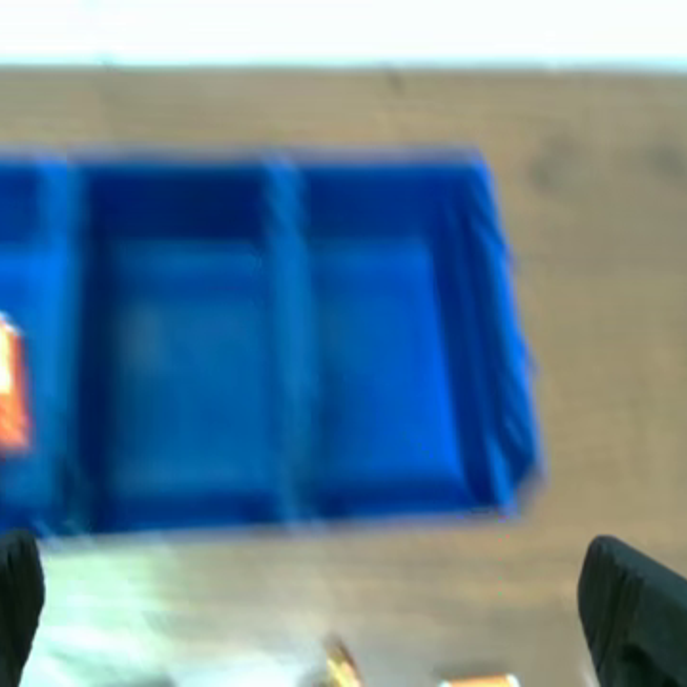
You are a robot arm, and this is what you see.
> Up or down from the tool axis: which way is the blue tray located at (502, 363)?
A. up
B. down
B
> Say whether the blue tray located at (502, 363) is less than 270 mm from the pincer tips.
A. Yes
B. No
A
